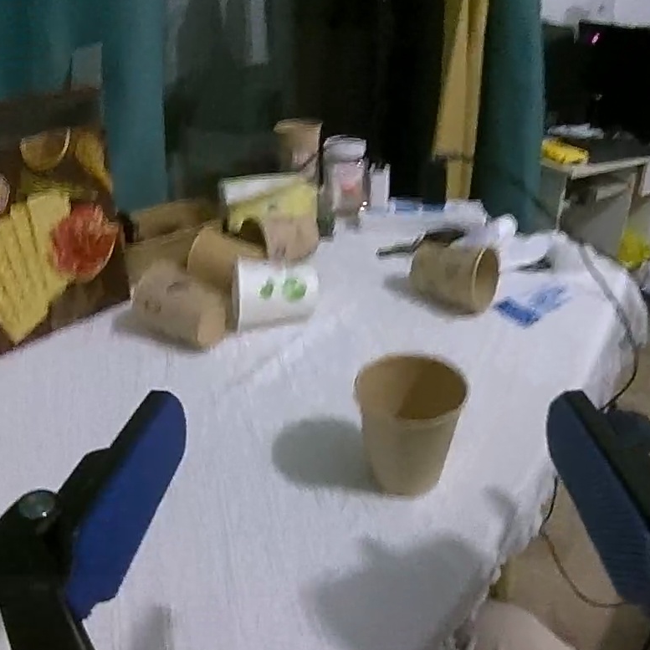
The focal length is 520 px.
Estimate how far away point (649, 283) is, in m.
2.015
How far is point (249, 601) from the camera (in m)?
0.251
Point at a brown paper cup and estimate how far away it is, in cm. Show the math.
Pixel: (409, 396)
Endpoints: (379, 485), (421, 356)
Apparent size = √((421 − 379)² + (485 − 356)²) = 136 px
Real size ≈ 9.5 cm
Depth = focal length × real size ÷ apparent size = 520 × 9.5 ÷ 136 = 36.3 cm
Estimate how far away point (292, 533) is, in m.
0.303
